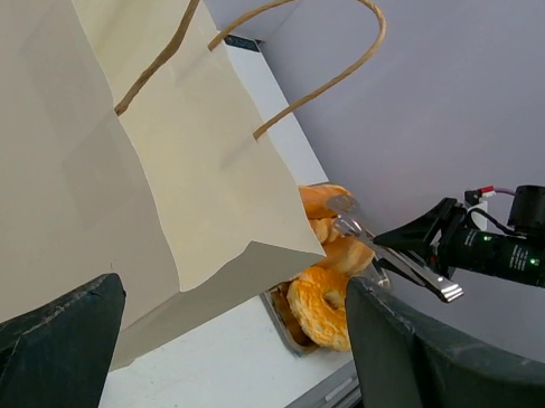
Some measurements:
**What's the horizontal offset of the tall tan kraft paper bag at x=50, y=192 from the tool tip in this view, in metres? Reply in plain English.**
The arm's lateral step to align the jaws with the tall tan kraft paper bag at x=50, y=192 is 0.105 m to the left.

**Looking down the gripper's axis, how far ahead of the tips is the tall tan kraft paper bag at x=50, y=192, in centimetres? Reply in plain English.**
For the fingertips to be even with the tall tan kraft paper bag at x=50, y=192, the arm must advance 9.0 cm.

